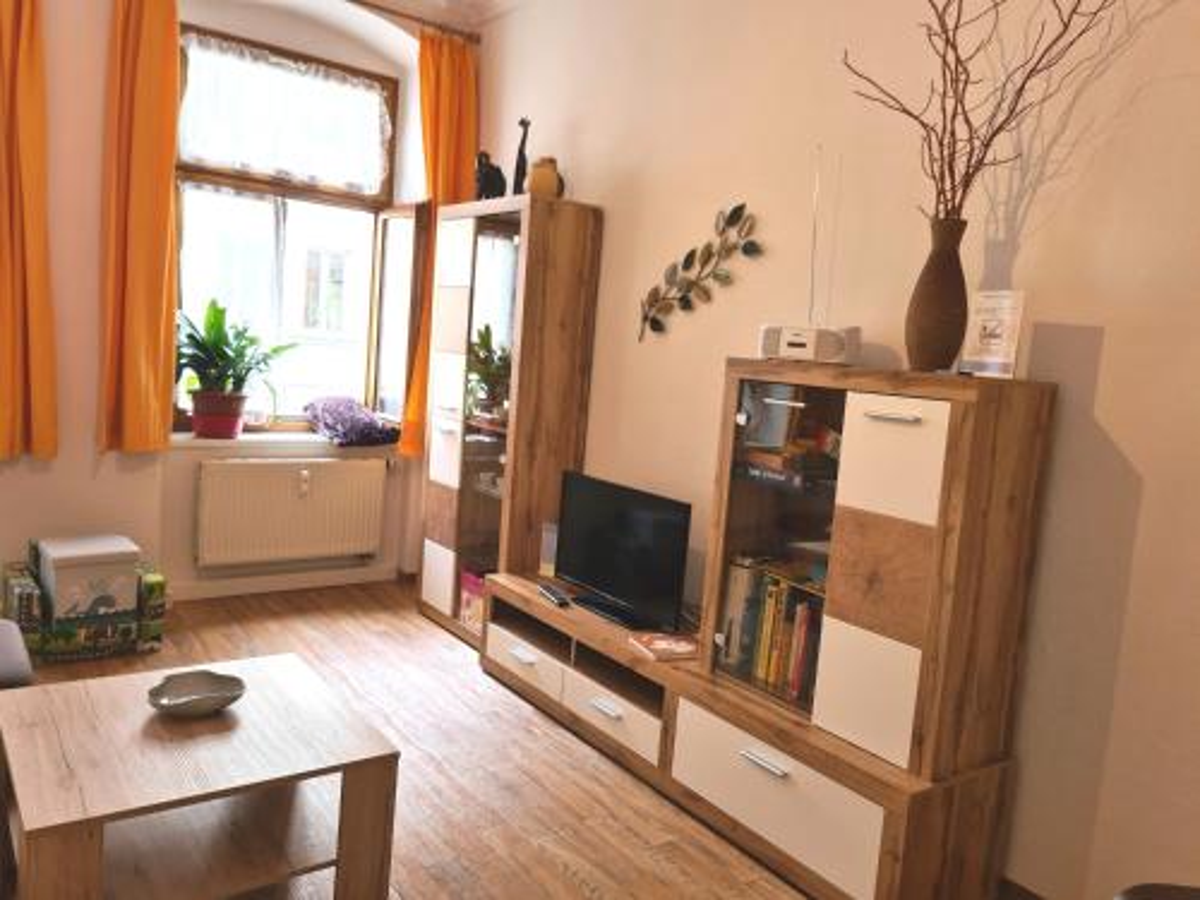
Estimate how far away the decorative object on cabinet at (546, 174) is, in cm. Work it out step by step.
Edges: (546, 156), (546, 196)
Physical size ≈ 15.7 cm
Size in pixels = 196 - 156 = 40 px
Focal length ≈ 920 px
Distance = focal length · physical size / size in pixels = 920 · 15.7 / 40 = 361.1 cm
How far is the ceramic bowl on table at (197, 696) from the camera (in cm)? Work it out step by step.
Edges: (148, 693), (244, 693)
Physical size ≈ 21.9 cm
Size in pixels = 244 - 148 = 96 px
Distance = focal length · physical size / size in pixels = 920 · 21.9 / 96 = 209.9 cm
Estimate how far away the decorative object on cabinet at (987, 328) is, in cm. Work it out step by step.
Edges: (1003, 290), (986, 376)
Physical size ≈ 20.5 cm
Size in pixels = √((1003 - 986)² + (376 - 290)²) = 88 px
Distance = focal length · physical size / size in pixels = 920 · 20.5 / 88 = 214.3 cm
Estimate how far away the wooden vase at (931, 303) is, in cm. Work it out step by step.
Edges: (949, 216), (930, 371)
Physical size ≈ 36.5 cm
Size in pixels = √((949 - 930)² + (371 - 216)²) = 156 px
Distance = focal length · physical size / size in pixels = 920 · 36.5 / 156 = 215.3 cm
